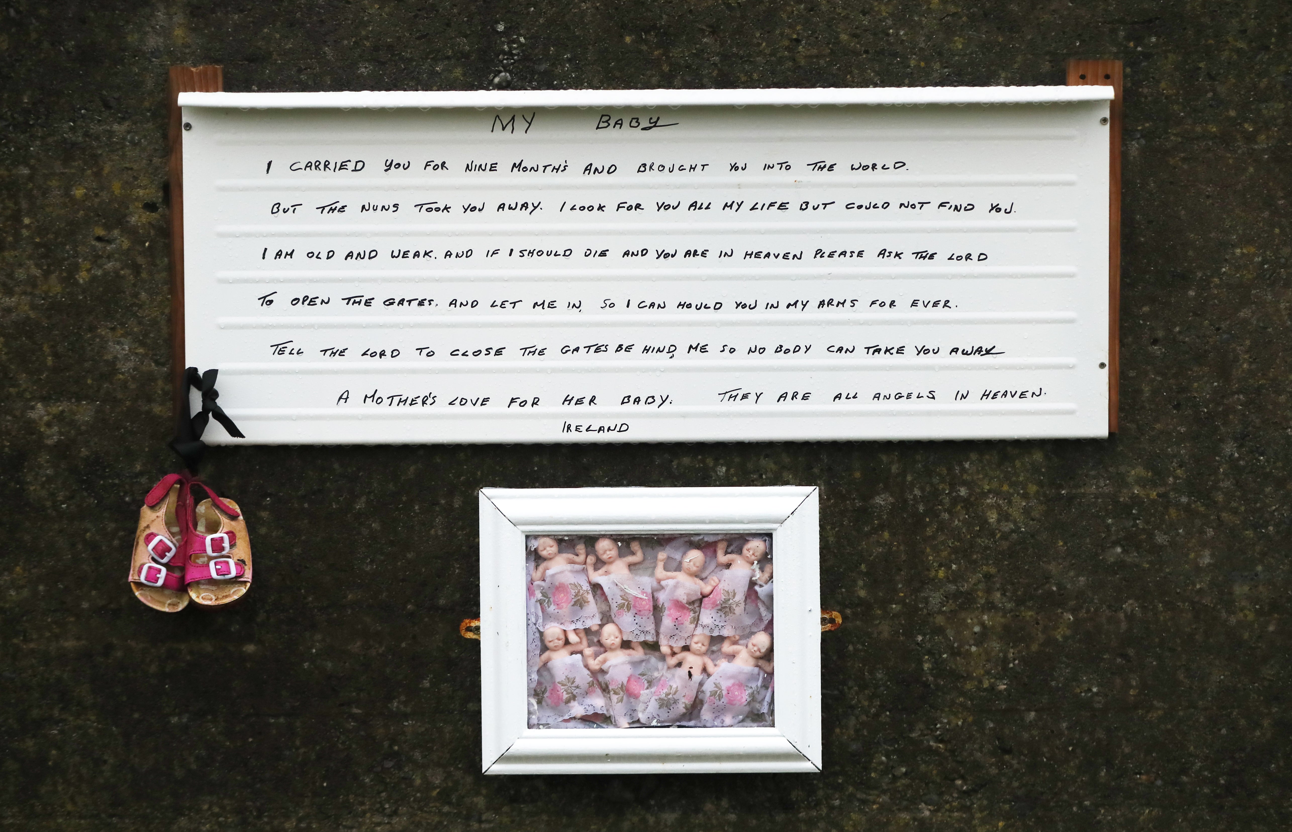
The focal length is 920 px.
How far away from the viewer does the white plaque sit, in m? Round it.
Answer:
0.89m, roughly.
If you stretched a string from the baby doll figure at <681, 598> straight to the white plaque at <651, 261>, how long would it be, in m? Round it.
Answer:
It's about 0.33m.
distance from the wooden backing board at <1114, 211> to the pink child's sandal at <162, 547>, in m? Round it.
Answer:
~0.97m
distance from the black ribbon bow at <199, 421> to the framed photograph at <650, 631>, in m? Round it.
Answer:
Looks like 0.48m.
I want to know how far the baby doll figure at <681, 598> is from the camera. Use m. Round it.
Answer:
About 0.88m.
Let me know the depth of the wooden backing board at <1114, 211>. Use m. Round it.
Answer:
It's roughly 0.89m from the lens.
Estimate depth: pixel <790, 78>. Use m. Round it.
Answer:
The camera is 0.90m from pixel <790, 78>.
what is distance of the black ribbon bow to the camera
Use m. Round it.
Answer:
Looks like 0.88m.
